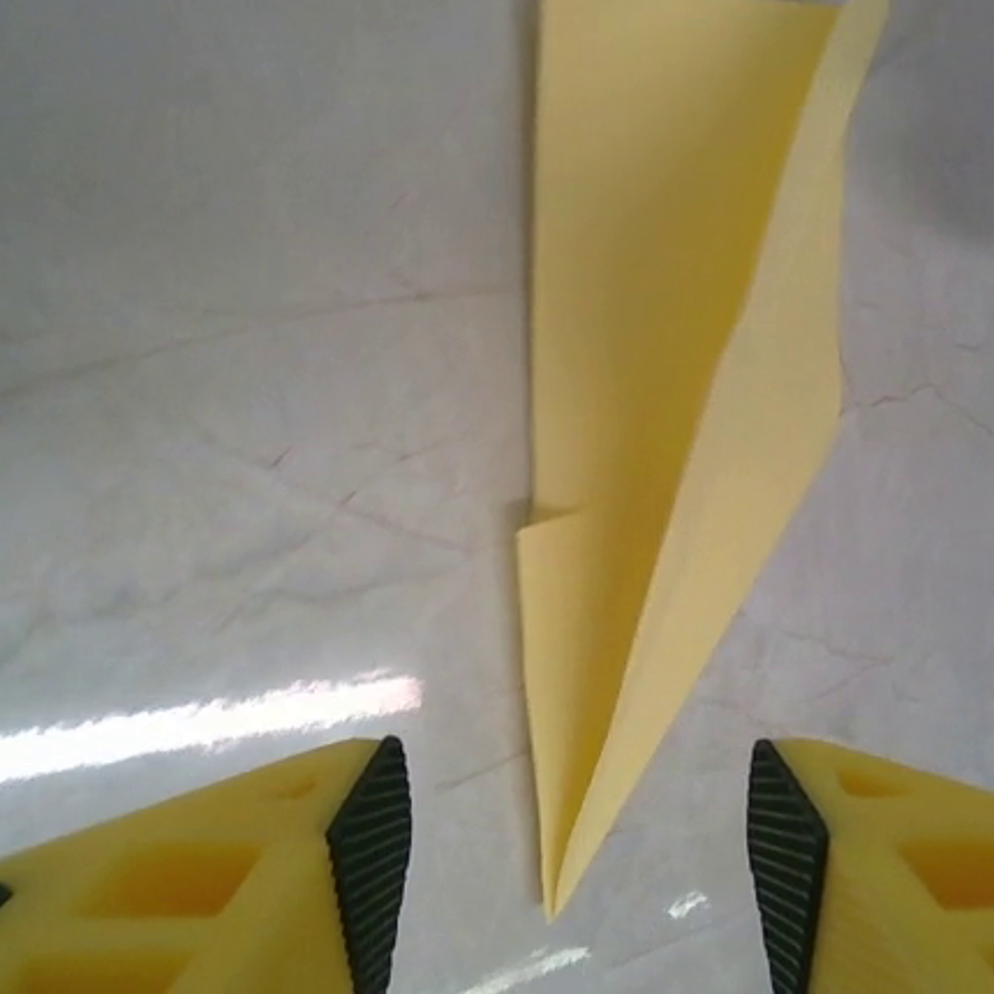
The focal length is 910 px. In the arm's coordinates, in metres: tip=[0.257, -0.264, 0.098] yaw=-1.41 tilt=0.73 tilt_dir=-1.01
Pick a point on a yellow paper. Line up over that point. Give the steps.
Yellow paper: pixel (692, 109)
Where the gripper would land: (270, 580)
Error right in the image ≈ 0.095 m
Error up in the image ≈ 0.085 m
Image right, in the arm's axes = (cos(yaw), sin(yaw)) = (cos(-1.41), sin(-1.41)) = (0.160, -0.987)
Image up, in the arm's axes = (-sin(yaw), cos(yaw)) = (0.987, 0.160)
Move = error right * image right + error up * image up = 0.095 * (0.160, -0.987) + 0.085 * (0.987, 0.160) = (0.099, -0.080) m
Target = tip + move = (0.257, -0.264) + (0.099, -0.080) = (0.356, -0.344) m
Distance to move = sqrt(0.099^2 + (-0.080)^2) = 0.127 m
Lined up already (within 0.02 m)? 0.127 >= 0.02, so no
